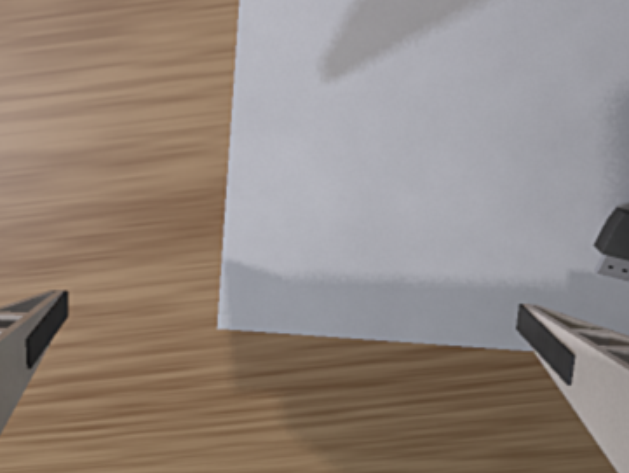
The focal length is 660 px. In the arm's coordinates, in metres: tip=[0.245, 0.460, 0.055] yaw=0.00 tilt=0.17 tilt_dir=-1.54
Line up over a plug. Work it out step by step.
Plug: pixel (628, 243)
Where the gripper would land: (280, 170)
Gap right in the picture ≈ 0.136 m
Gap up in the picture ≈ -0.024 m
Picture right, in the arm's axes = (cos(yaw), sin(yaw)) = (cos(0.00), sin(0.00)) = (1.000, 0.000)
Picture up, in the arm's axes = (-sin(yaw), cos(yaw)) = (0.000, 1.000)
Move = gap right × picture right + gap up × picture up = 0.136 × (1.000, 0.000) + (-0.024) × (0.000, 1.000) = (0.136, -0.024) m
Goal = tip + move = (0.245, 0.460) + (0.136, -0.024) = (0.381, 0.436) m
Length of the move = √(0.136² + (-0.024)²) = 0.138 m
Lined up before moving (within 0.02 m)? 0.138 ≥ 0.02, so no
